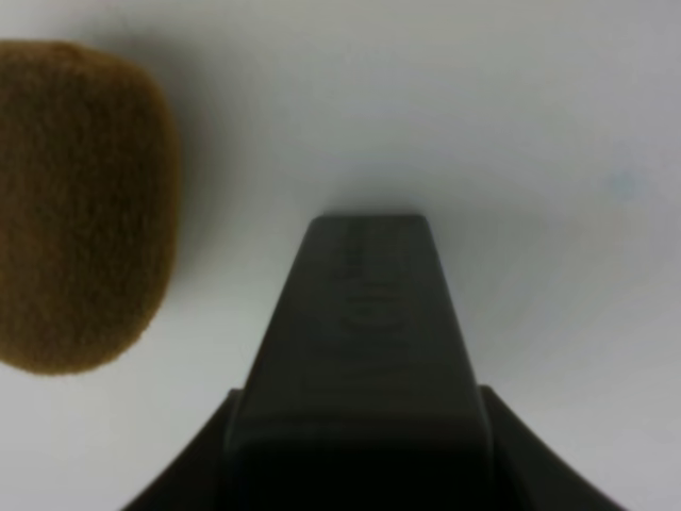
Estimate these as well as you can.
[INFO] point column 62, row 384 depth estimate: 20.2 cm.
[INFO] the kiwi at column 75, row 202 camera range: 13.2 cm.
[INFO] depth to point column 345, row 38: 17.2 cm.
